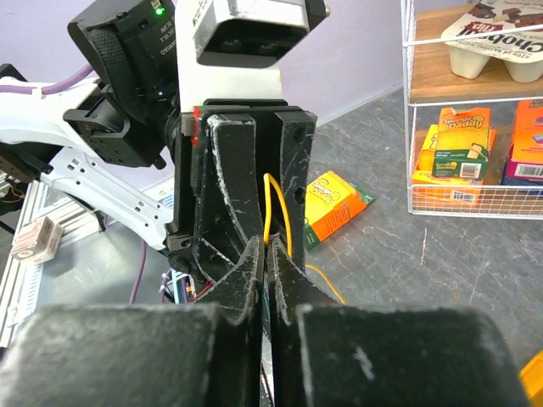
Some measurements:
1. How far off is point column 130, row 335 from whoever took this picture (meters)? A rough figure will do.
0.03
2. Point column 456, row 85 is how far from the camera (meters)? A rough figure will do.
0.37
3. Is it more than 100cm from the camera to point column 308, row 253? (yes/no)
no
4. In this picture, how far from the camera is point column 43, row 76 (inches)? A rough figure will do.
24
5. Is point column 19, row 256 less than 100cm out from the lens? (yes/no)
yes
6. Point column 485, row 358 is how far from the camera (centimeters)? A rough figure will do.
3
